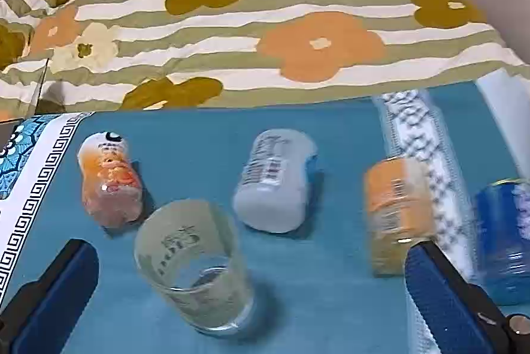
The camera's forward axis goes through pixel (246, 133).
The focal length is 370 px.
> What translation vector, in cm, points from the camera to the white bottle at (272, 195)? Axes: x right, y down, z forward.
(1.8, 4.3, 28.6)
